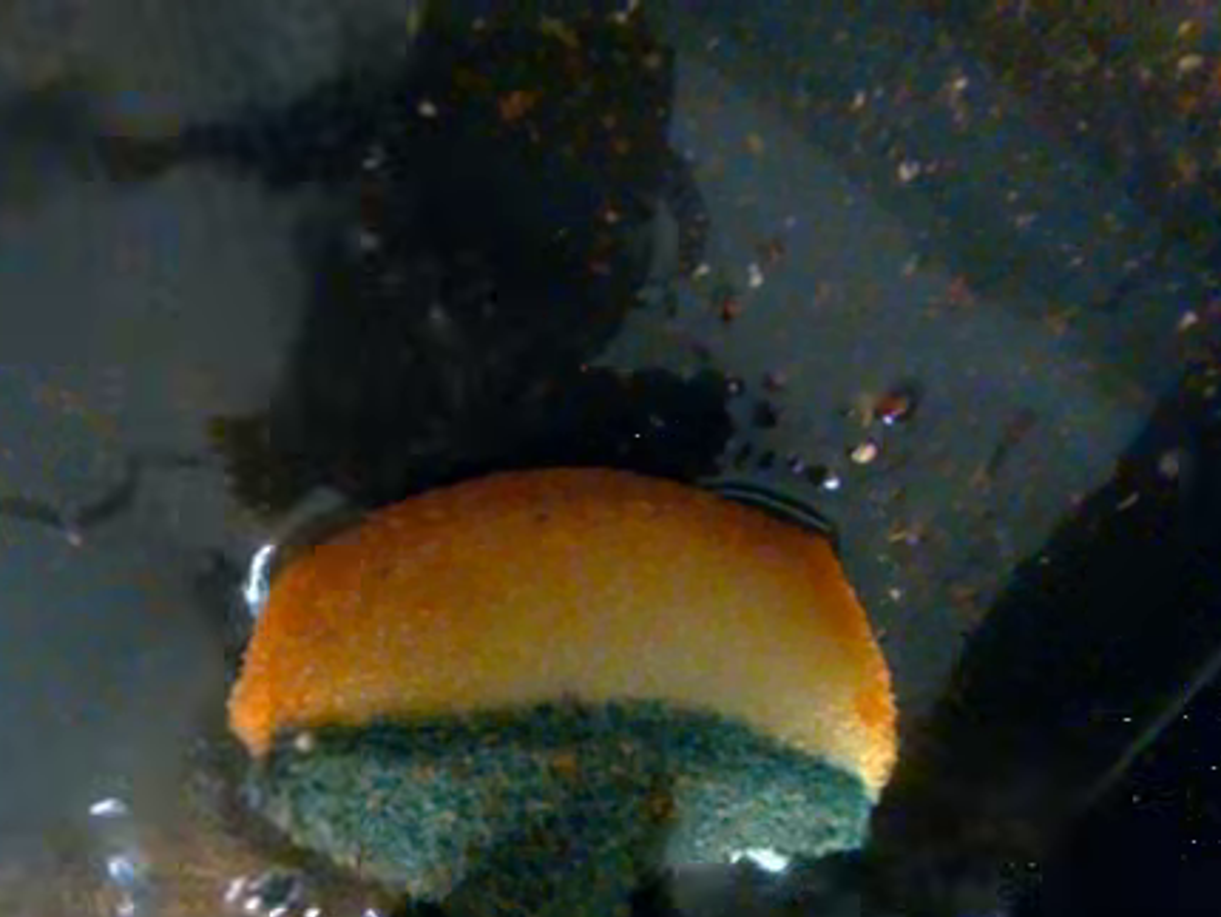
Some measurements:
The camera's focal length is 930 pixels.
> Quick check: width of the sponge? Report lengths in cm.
roughly 4 cm
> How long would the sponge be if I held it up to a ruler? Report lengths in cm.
It comes to about 6 cm.
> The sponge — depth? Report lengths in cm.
It's roughly 7 cm from the lens.
